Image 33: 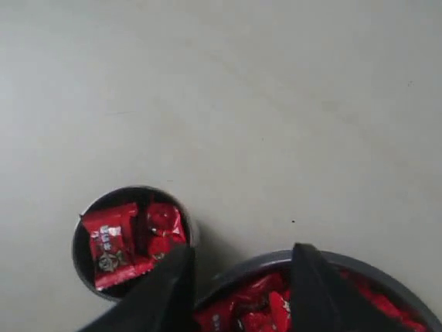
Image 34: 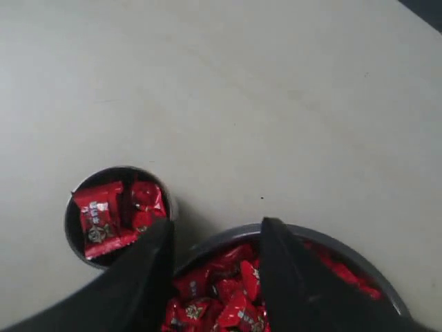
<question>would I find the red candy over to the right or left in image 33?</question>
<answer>left</answer>
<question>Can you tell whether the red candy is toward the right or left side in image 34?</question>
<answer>left</answer>
